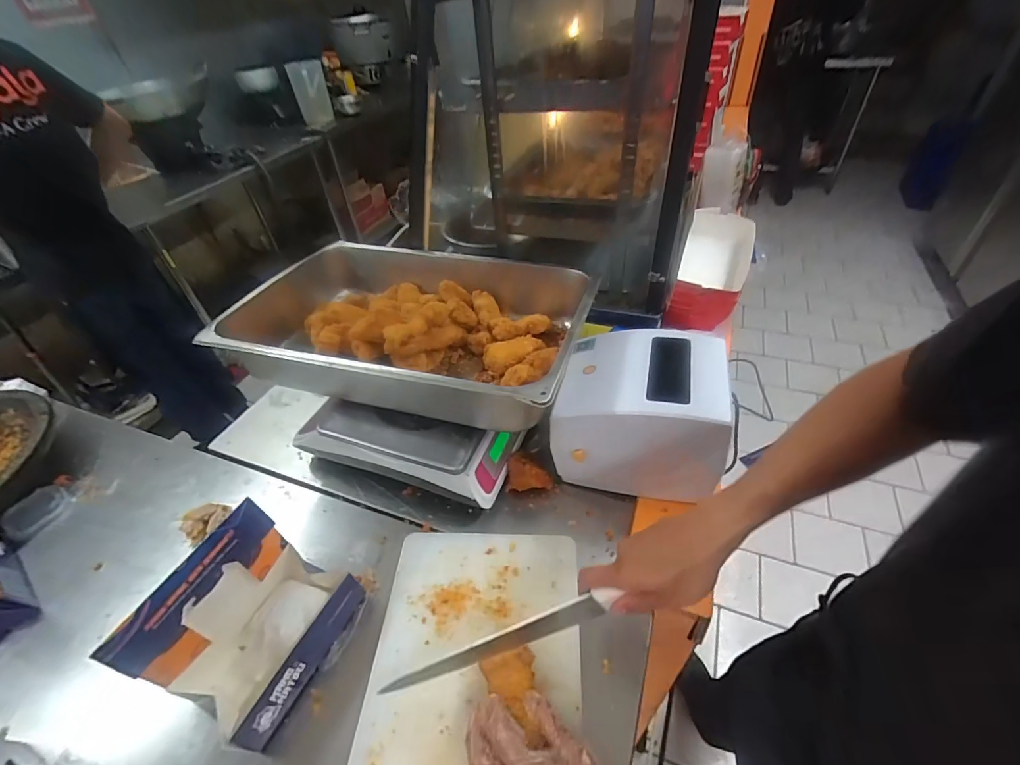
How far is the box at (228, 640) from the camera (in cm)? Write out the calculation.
Edges: (249, 497), (116, 672)
Real span ≈ 23.7 cm
Span in the image = √((249 - 116)² + (672 - 497)²) = 220 px
Focal length ≈ 450 px
Depth = focal length × real span / span in the image = 450 × 23.7 / 220 = 48.5 cm
